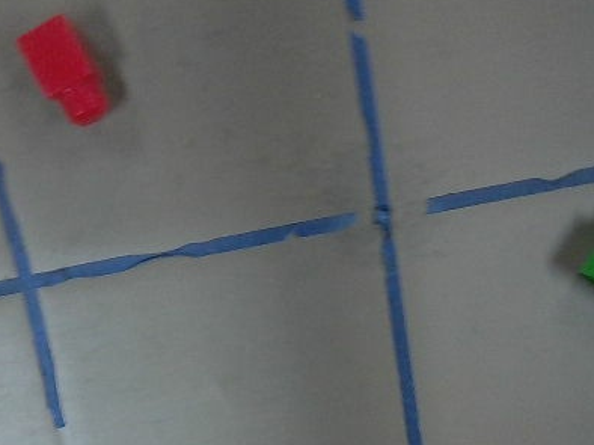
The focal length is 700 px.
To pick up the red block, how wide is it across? Approx. 0.034 meters
